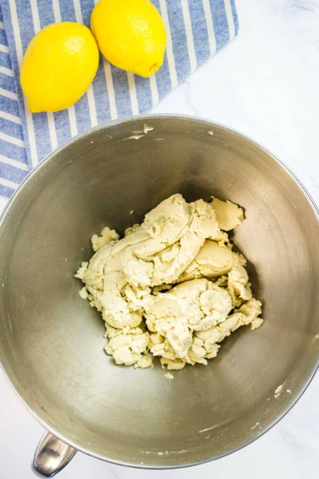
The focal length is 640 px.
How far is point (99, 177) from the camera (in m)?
0.547
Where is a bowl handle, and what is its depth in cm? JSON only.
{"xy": [51, 455], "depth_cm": 51.8}
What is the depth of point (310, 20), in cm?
61.0
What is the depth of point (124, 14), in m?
0.547
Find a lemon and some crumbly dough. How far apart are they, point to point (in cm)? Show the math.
Lemon: pixel (58, 67), depth ≈ 54.7 cm
Crumbly dough: pixel (171, 284), depth ≈ 57.2 cm
Gap across the image ≈ 21.0 cm
Depth gap = 57.2 − 54.7 = 2.5 cm
Total distance = √(gap across the image² + depth gap²) = √(21.0² + 2.5²) = 21.1 cm
